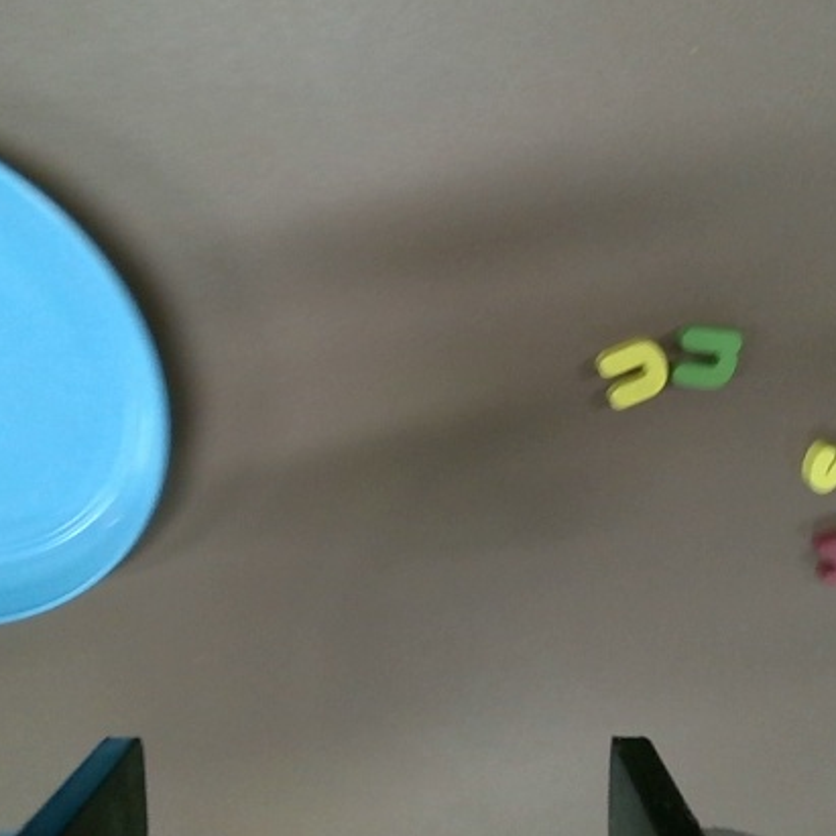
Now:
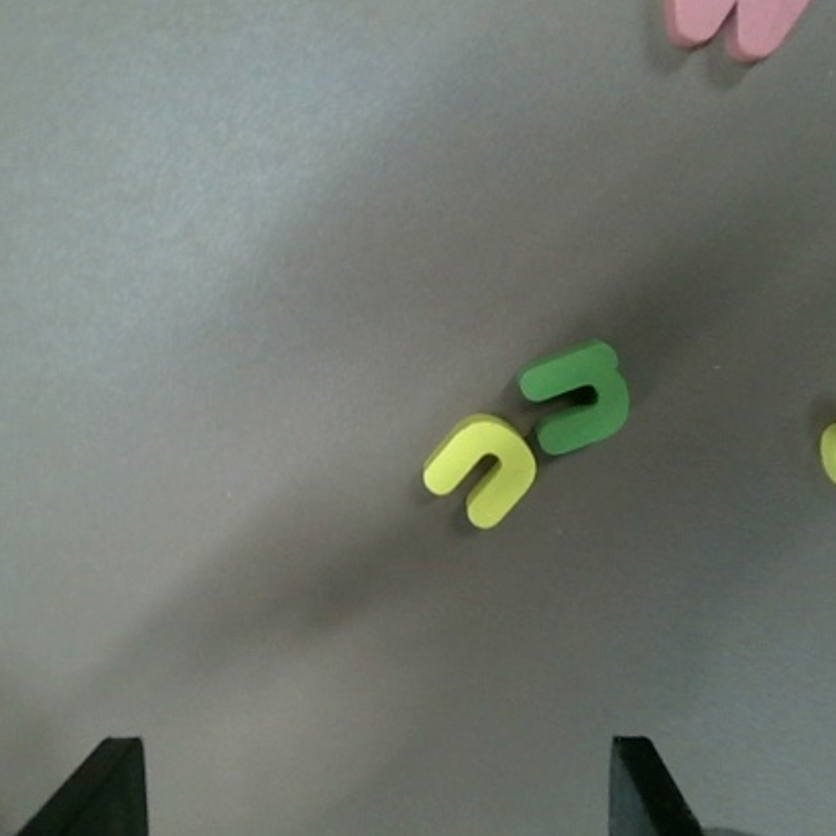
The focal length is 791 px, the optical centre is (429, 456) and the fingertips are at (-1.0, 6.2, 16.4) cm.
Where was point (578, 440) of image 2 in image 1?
[693, 383]
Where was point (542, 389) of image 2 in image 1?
[692, 343]
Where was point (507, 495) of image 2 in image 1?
[637, 395]
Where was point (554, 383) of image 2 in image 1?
[700, 343]
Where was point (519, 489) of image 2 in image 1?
[646, 395]
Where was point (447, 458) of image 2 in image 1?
[619, 357]
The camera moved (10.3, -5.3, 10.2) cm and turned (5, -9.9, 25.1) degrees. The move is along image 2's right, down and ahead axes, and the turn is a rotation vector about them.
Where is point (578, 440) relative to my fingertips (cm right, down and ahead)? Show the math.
Same point in image 1: (693, 383)
Lens distortion: small
Corrected for the turn = (693, 383) rotated by (-5, 9.9, -25.1) degrees = (801, 305)
Shift in x = 801 - 578 = 223 px
Pixels from centre = 801 - 429 = 372 px
Depth = (focal length * move right - pixels from centre * move ahead) / shift = (791 * 10.3 - 372 * 10.2) / 223 = (8147.3 - 3794.4) / 223 = 4352.9 / 223 = 19.5 cm
Right of the camera = (x - centre x) * depth / focal length = (578 - 429) * 19.5 / 791 = 3.7 cm
Down from the camera = (y - centre y) * depth / focal length = (440 - 456) * 19.5 / 791 = -0.4 cm
From the fingertips = (right, down, depth) - fingertips = (3.7, -0.4, 19.5) - (-1.0, 6.2, 16.4) = (4.7, -6.6, 3.1) cm
Between the fingers? no
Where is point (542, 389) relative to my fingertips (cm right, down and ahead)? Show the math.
Same point in image 1: (692, 343)
Lens distortion: small
Corrected for the turn = (692, 343) rotated by (-5, 9.9, -25.1) degrees = (781, 269)
Shift in x = 781 - 542 = 239 px
Pixels from centre = 781 - 429 = 352 px
Depth = (focal length * move right - pixels from centre * move ahead) / shift = (791 * 10.3 - 352 * 10.2) / 239 = (8147.3 - 3590.4) / 239 = 4556.9 / 239 = 19.1 cm
Right of the camera = (x - centre x) * depth / focal length = (542 - 429) * 19.1 / 791 = 2.7 cm
Down from the camera = (y - centre y) * depth / focal length = (389 - 456) * 19.1 / 791 = -1.6 cm
From the fingertips = (right, down, depth) - fingertips = (2.7, -1.6, 19.1) - (-1.0, 6.2, 16.4) = (3.7, -7.8, 2.7) cm
Between the fingers? no
